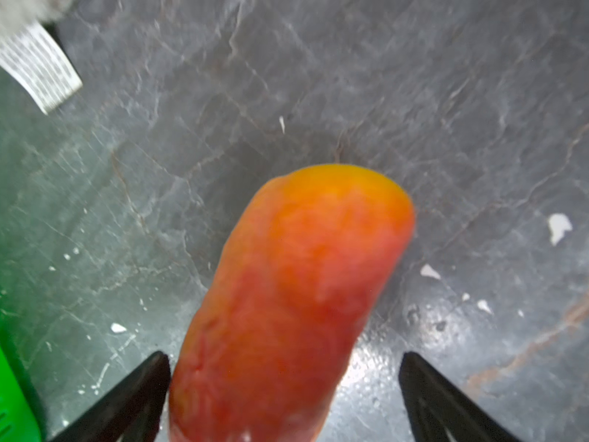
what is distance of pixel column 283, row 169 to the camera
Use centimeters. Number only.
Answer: 11.1
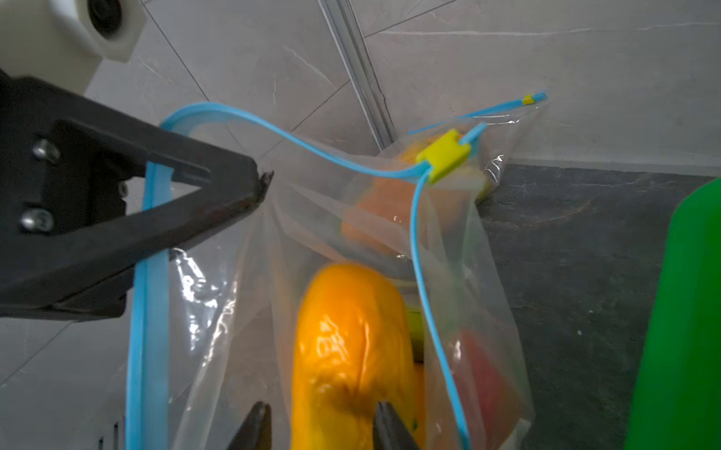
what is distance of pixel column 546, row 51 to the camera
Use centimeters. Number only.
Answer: 41.7
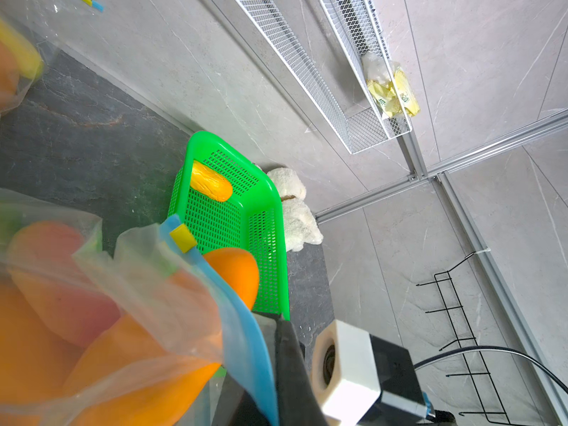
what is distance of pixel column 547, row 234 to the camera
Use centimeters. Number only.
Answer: 65.7
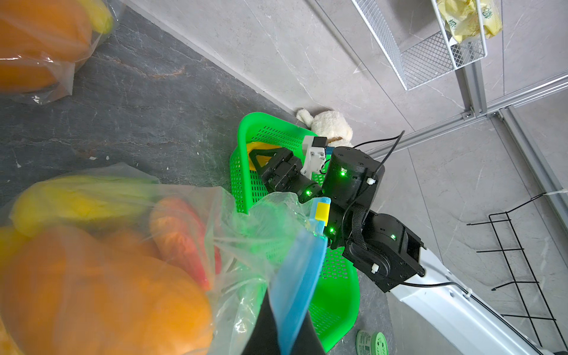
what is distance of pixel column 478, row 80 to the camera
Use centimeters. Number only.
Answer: 53.4
